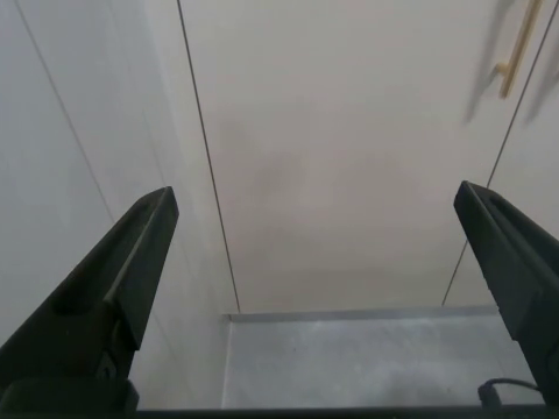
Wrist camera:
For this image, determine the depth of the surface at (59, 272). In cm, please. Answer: 23.3 cm from the camera.
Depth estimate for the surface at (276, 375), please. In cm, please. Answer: About 74.9 cm.
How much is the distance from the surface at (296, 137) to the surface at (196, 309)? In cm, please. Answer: It's about 28.5 cm.
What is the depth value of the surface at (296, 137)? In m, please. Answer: That's 0.490 m.
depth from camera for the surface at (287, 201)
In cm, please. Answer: Around 56.1 cm.
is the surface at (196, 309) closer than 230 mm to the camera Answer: No
